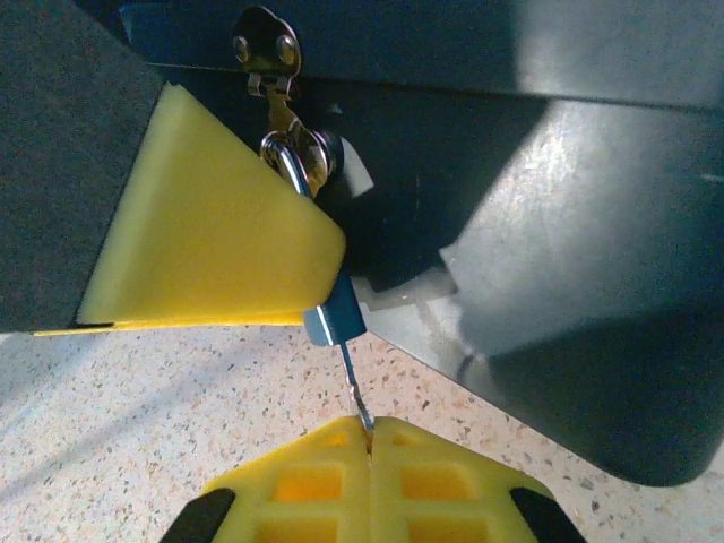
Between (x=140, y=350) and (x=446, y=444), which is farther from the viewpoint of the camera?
(x=140, y=350)

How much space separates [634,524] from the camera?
0.385 ft

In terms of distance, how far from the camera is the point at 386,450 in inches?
2.94

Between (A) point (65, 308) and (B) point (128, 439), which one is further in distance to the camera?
(B) point (128, 439)

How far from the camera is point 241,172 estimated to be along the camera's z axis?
2.63 inches

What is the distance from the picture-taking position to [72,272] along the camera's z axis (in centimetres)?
5.8

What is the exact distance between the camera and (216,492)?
63mm

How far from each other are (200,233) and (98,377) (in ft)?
0.83

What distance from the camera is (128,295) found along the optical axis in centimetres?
6.1

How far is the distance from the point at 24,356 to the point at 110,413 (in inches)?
5.36

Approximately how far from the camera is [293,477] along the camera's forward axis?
0.07 metres

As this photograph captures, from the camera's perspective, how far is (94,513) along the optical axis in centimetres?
21.2

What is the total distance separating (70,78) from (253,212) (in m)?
0.03

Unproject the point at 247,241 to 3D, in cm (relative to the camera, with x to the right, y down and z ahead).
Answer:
(-1.8, -0.5, 6.9)

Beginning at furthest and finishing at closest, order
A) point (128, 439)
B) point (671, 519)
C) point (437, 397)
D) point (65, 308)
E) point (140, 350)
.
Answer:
point (140, 350), point (128, 439), point (437, 397), point (671, 519), point (65, 308)

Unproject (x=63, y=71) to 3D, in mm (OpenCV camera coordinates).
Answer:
(-37, -25, 54)
